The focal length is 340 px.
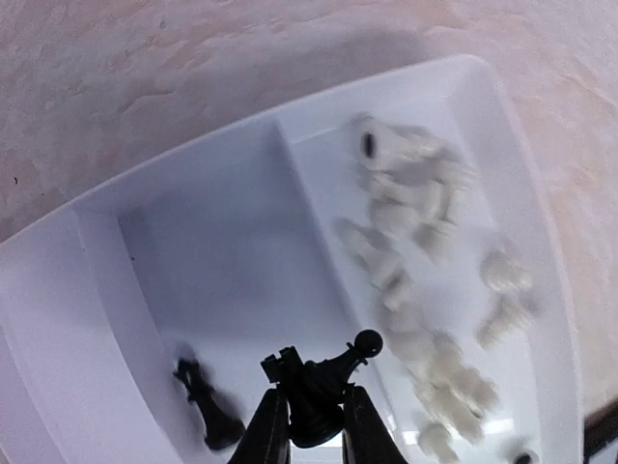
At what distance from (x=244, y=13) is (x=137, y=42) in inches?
2.19

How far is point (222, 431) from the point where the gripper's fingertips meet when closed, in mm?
70

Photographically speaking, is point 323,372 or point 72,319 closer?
point 323,372

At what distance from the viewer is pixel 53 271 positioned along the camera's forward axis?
13.2 cm

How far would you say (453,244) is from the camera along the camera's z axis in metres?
0.138

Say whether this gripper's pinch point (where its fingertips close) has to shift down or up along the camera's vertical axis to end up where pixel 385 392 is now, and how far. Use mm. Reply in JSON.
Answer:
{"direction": "down", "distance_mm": 19}

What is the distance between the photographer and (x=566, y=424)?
5.61 inches

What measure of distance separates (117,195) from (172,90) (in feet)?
0.175

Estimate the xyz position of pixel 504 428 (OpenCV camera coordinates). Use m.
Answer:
(0.102, 0.103, 0.138)

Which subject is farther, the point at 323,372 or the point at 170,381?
the point at 170,381

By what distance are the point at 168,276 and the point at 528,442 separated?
207 millimetres

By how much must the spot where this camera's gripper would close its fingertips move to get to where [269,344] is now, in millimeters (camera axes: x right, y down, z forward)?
(-18, -5, 41)

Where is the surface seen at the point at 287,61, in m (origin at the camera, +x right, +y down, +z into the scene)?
(-0.010, -0.076, 0.139)

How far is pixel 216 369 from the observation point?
0.134m

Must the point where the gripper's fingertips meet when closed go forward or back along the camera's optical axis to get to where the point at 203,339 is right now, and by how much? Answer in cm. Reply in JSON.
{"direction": "forward", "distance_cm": 4.0}

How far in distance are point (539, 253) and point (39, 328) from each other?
25.5cm

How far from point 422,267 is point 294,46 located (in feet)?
0.370

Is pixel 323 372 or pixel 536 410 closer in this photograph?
pixel 323 372

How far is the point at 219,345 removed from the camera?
134mm

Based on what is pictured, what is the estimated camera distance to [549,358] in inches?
5.61

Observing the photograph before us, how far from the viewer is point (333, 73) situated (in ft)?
0.460

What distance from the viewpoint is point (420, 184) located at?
13.8cm

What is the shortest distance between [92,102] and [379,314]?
166mm

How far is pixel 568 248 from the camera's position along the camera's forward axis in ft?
0.472

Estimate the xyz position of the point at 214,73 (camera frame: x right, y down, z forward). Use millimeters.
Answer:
(-43, -71, 138)
